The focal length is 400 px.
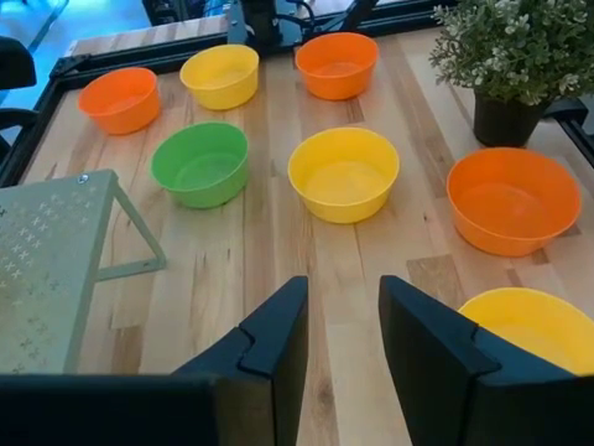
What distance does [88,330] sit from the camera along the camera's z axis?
0.402 m

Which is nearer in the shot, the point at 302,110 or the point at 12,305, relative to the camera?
the point at 12,305

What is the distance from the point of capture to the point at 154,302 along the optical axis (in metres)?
0.411

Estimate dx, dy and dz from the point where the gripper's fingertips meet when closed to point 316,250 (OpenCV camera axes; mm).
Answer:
(7, 9, 312)

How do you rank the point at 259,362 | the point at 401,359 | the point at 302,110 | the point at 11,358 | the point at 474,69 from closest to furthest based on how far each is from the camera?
the point at 259,362, the point at 401,359, the point at 11,358, the point at 474,69, the point at 302,110

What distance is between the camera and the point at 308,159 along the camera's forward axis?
0.467 meters

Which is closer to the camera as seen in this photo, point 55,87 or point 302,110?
point 302,110

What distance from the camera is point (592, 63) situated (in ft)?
1.118

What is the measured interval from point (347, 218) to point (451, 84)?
289 millimetres

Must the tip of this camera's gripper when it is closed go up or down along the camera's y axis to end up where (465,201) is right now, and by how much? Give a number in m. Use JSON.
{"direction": "up", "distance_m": 0.043}

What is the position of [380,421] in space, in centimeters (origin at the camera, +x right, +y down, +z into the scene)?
(6.6, 15.6, 31.0)

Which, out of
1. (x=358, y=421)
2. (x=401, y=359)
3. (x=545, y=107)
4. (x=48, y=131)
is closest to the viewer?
(x=401, y=359)

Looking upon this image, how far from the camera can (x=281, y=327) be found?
0.244 ft

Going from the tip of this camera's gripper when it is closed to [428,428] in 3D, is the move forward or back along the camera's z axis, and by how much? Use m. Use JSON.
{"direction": "back", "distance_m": 0.035}

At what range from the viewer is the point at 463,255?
0.390m

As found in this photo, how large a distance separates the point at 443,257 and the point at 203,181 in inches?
11.81

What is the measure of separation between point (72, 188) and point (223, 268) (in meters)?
0.161

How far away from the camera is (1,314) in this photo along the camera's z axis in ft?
0.850

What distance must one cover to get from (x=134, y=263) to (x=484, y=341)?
1.421ft

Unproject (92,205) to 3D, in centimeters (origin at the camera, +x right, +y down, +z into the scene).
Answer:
(-15.9, -1.4, 31.5)

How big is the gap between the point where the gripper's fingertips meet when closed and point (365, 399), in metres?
0.249

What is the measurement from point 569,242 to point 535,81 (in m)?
0.160

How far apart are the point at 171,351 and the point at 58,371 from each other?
150 mm

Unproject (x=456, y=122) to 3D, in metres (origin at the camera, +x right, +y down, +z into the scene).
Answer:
(0.207, -0.131, 0.513)

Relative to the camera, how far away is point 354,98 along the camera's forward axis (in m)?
0.577

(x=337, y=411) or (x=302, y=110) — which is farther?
(x=302, y=110)

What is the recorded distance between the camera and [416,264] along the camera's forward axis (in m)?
0.392
